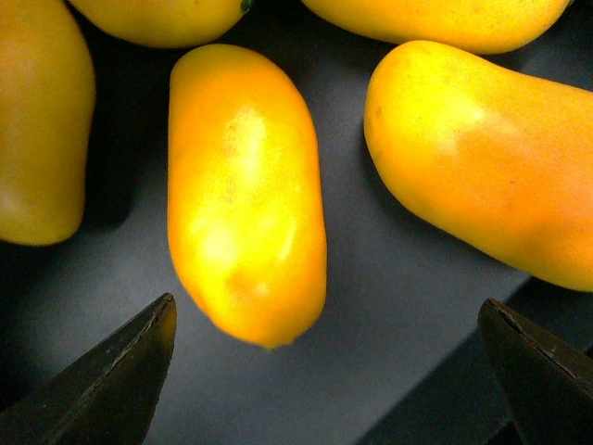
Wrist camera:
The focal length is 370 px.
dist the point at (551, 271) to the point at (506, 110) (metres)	0.052
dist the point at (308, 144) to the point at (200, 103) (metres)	0.039
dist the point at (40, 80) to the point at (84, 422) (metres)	0.116
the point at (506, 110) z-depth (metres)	0.110
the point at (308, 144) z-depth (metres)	0.131
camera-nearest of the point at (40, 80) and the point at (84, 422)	point at (84, 422)
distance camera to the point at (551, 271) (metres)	0.116
